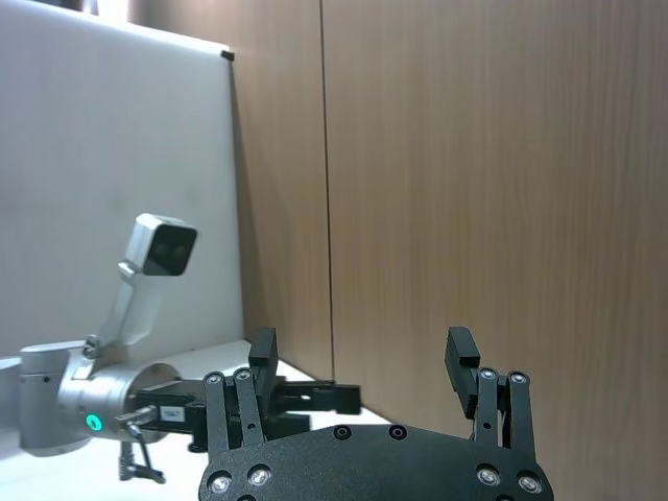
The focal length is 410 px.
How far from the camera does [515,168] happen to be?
1.394 ft

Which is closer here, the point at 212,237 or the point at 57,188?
the point at 57,188

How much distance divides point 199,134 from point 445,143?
1.950 ft

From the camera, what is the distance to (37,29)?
0.69 m

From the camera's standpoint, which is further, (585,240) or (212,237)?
(212,237)

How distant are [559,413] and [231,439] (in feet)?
1.31

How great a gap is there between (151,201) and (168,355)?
13.16 inches

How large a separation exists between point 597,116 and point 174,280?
0.80 m

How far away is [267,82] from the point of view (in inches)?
31.51

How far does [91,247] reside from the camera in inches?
30.37

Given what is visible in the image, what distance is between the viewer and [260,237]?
89.3 cm

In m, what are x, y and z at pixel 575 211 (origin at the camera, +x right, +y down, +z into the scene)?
(0.225, -0.037, 0.382)

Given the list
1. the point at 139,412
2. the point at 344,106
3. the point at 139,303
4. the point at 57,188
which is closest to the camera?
the point at 139,412

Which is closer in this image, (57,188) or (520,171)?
(520,171)

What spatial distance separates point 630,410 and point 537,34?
0.36 meters

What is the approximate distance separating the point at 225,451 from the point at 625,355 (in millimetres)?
375

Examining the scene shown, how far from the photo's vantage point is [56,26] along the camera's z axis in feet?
2.30

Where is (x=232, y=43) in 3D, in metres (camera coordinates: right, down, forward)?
(-0.230, -0.460, 0.903)

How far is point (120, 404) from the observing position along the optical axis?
0.28 metres

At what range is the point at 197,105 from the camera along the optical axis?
0.88 meters

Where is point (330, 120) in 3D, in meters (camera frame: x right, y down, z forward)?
(-0.009, -0.209, 0.660)

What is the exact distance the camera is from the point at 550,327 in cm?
41.0

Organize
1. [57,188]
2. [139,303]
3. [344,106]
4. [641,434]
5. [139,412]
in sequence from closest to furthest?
1. [139,412]
2. [139,303]
3. [641,434]
4. [344,106]
5. [57,188]
